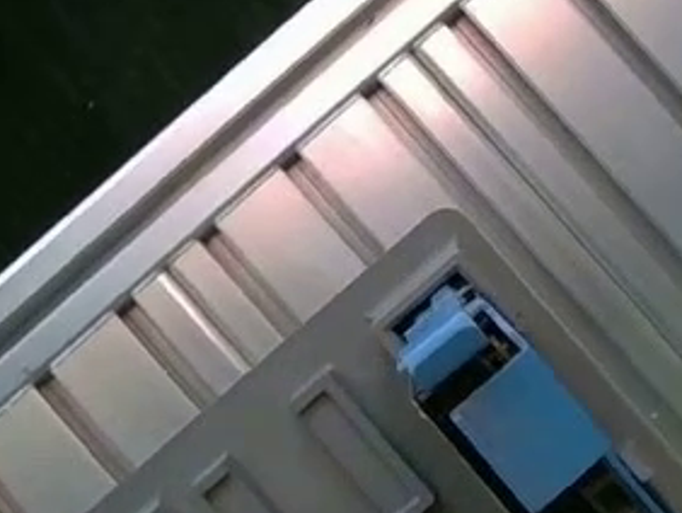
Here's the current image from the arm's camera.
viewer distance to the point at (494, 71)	34.4cm
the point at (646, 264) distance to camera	33.8cm
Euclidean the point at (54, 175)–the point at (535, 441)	108.9cm
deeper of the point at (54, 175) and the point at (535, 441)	the point at (54, 175)
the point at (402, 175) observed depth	34.5cm
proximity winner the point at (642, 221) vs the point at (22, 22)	the point at (642, 221)
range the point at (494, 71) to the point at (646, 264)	9.0cm
